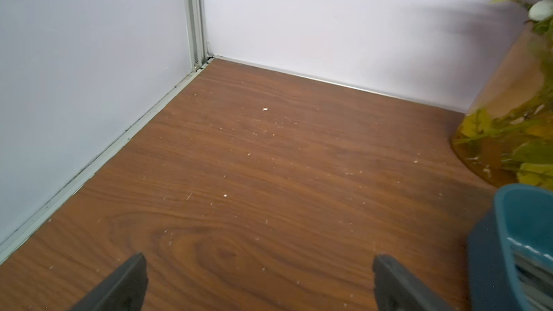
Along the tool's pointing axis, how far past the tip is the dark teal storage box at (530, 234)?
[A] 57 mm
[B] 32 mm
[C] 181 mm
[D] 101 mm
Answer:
[D] 101 mm
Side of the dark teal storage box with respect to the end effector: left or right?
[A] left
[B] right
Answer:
[B] right
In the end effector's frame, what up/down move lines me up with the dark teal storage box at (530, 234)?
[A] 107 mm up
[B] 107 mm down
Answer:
[B] 107 mm down
